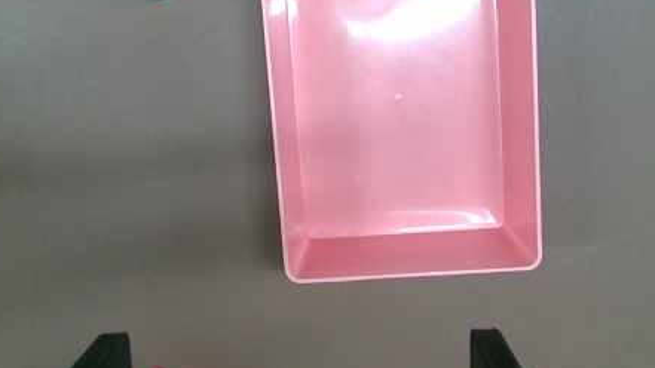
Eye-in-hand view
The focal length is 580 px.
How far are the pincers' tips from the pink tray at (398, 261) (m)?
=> around 0.418 m
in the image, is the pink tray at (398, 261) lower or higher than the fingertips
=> higher
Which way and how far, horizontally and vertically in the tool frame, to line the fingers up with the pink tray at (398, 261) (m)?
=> right: 0.073 m, down: 0.118 m
